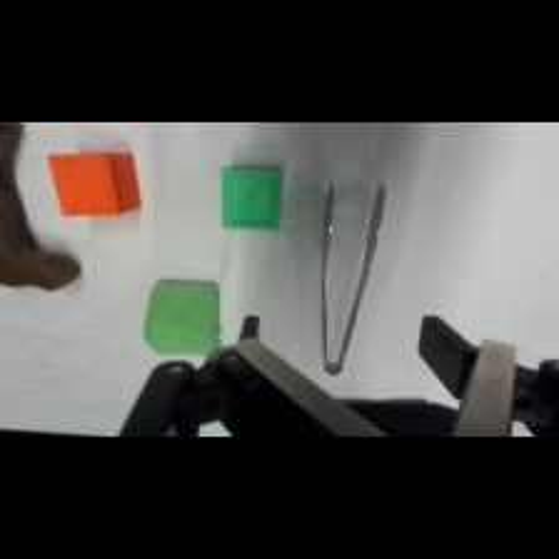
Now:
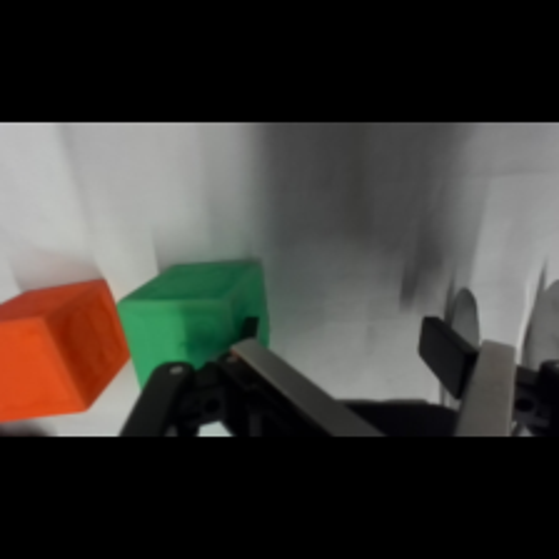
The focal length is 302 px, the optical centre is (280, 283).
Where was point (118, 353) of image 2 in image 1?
[134, 199]
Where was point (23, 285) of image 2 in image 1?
[81, 151]
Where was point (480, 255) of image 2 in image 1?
[342, 172]
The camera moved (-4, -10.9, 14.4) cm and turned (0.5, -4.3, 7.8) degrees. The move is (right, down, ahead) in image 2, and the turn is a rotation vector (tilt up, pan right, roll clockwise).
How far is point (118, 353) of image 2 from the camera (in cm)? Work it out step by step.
In image 1: (134, 199)
Lens distortion: small
With the camera's turn undone = (134, 199) rotated by (-0.5, 4.3, -7.8) degrees = (152, 223)
Disparity in y = 223 - 353 = -130 px
Pixels from centre = 223 - 283 = -60 px
Depth = (focal length · move down - pixels from centre · move ahead) / disparity = (302 · (-10.9) - (-60) · 14.4) / (-130) = (-3291.8 - (-864)) / (-130) = -2427.8 / (-130) = 18.7 cm
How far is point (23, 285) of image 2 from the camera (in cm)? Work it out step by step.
In image 1: (81, 151)
Lens distortion: small
With the camera's turn undone = (81, 151) rotated by (-0.5, 4.3, -7.8) degrees = (98, 185)
Disparity in y = 185 - 285 = -100 px
Pixels from centre = 185 - 283 = -98 px
Depth = (focal length · move down - pixels from centre · move ahead) / disparity = (302 · (-10.9) - (-98) · 14.4) / (-100) = (-3291.8 - (-1411.2)) / (-100) = -1880.6 / (-100) = 18.8 cm
